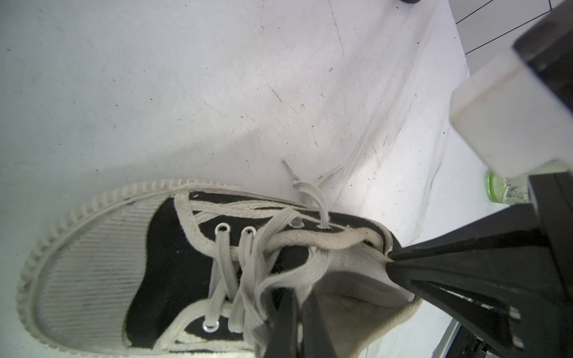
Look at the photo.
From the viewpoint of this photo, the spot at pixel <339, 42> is 22.3 centimeters away.
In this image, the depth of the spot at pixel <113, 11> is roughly 13.2 centimeters.
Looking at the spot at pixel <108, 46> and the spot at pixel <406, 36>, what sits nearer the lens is the spot at pixel <108, 46>.
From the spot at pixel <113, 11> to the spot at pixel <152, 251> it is 14.8 centimeters.
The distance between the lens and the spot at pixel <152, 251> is 11.2 centimeters.
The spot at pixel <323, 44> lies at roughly 21.2 centimeters from the camera.
